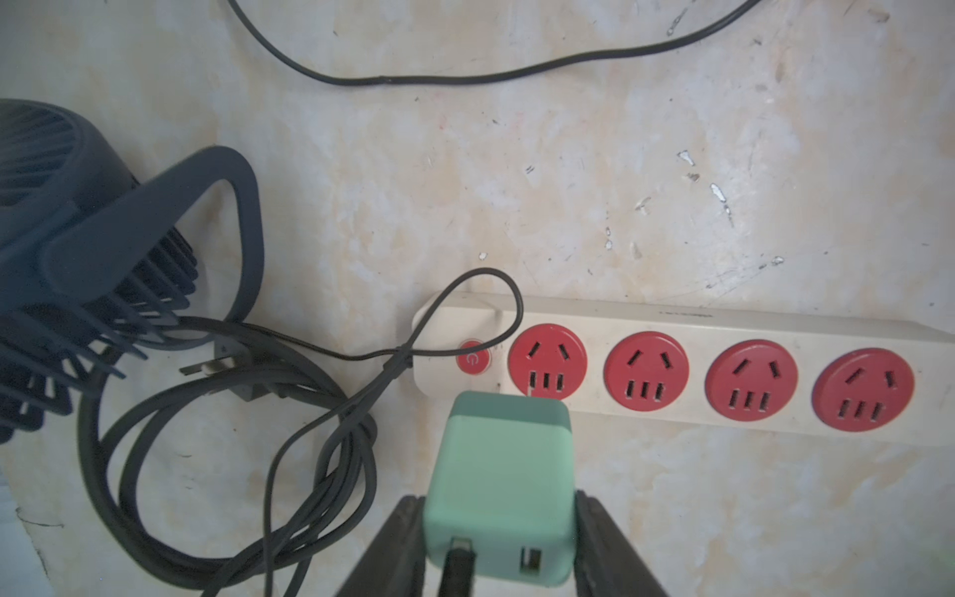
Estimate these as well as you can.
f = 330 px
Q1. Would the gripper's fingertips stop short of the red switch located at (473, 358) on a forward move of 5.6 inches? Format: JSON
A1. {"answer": false}

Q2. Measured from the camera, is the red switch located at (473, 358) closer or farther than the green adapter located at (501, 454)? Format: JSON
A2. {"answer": "farther"}

